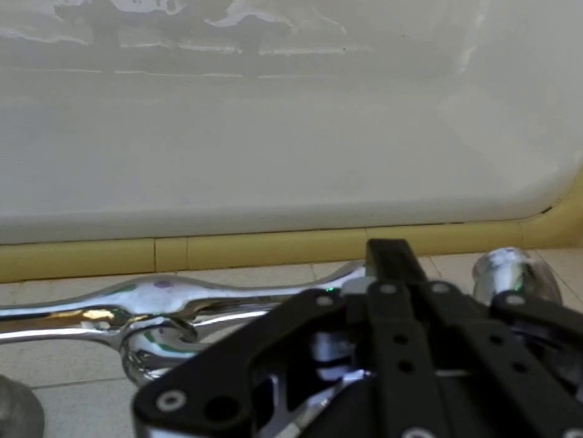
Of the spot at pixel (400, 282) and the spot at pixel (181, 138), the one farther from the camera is the spot at pixel (181, 138).
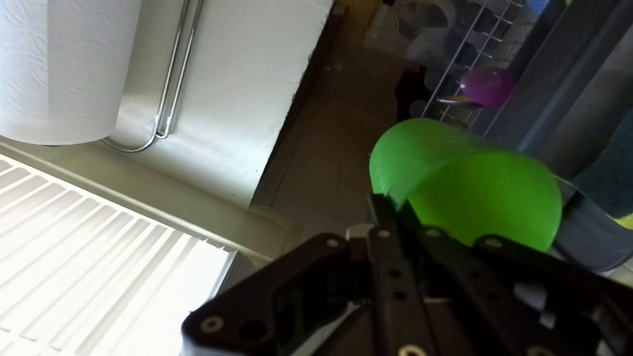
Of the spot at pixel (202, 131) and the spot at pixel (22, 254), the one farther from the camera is the spot at pixel (202, 131).
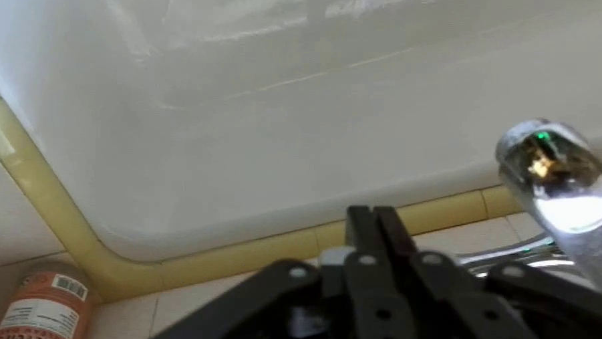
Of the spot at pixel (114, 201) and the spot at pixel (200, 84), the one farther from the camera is the spot at pixel (200, 84).
